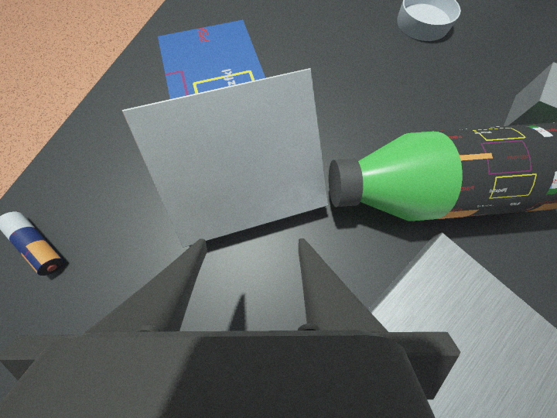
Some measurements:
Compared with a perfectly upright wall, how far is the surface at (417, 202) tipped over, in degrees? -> 26
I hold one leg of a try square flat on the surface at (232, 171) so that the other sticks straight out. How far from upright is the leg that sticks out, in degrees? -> 46
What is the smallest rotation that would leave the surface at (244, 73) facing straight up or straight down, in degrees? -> 0
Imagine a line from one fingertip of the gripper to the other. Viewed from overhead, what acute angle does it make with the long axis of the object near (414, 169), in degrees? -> 5
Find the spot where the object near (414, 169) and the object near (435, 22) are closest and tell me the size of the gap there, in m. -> 0.133
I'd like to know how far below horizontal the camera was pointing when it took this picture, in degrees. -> 68
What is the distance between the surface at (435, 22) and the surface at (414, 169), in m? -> 0.218
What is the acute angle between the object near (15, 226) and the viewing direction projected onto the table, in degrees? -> 51
